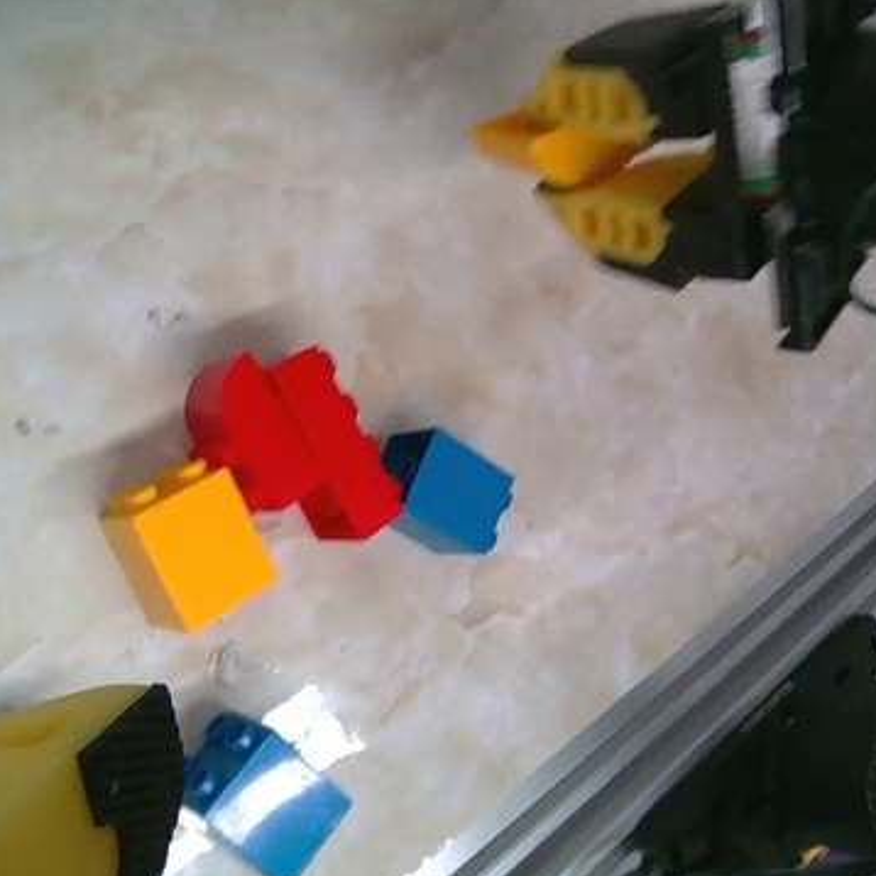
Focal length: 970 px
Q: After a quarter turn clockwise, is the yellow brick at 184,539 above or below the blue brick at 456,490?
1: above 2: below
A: 1
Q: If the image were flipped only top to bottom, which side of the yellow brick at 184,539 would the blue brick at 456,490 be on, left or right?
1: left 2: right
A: 2
